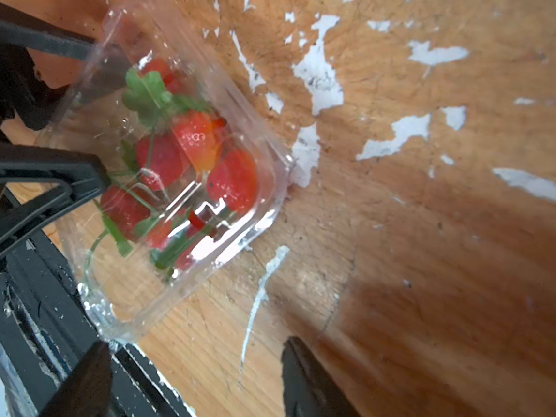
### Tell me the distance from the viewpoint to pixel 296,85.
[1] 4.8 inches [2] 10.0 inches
[1] 4.8 inches

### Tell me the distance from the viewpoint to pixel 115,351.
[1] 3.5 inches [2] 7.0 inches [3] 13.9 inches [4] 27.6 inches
[2] 7.0 inches

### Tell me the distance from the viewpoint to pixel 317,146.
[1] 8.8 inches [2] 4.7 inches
[2] 4.7 inches

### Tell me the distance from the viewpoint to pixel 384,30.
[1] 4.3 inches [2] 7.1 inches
[1] 4.3 inches

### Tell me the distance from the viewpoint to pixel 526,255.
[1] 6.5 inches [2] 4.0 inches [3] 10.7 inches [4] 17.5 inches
[2] 4.0 inches

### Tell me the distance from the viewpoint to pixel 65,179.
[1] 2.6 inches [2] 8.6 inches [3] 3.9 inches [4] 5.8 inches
[3] 3.9 inches

